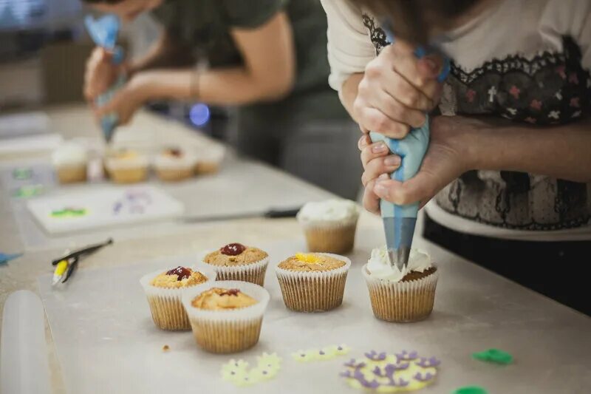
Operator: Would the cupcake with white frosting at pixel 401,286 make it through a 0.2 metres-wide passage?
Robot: yes
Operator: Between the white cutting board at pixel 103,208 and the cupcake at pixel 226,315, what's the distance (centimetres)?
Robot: My estimate is 54.1 centimetres.
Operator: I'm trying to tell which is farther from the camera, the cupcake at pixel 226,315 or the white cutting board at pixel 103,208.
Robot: The white cutting board is farther.
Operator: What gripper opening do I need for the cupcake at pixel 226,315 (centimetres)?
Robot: Approximately 6.8 centimetres.
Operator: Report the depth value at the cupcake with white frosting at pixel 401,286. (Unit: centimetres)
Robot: I'd estimate 109.6 centimetres.
